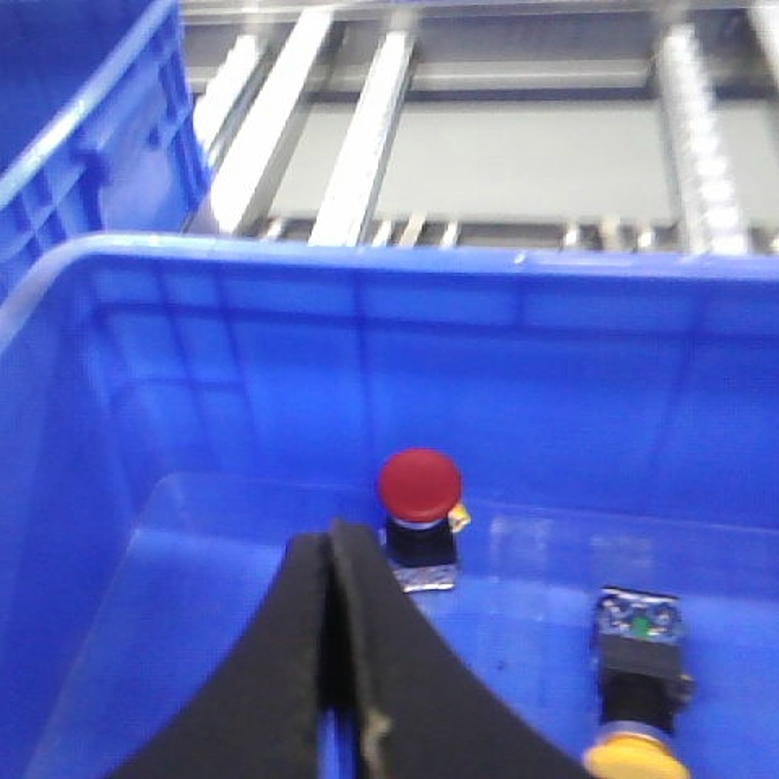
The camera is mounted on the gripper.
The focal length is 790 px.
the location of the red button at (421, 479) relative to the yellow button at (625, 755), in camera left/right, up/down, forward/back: 0.070 m left, 0.096 m up and 0.045 m forward
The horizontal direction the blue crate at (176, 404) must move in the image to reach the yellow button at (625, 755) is right.
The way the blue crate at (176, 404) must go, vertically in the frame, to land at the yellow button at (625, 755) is down.
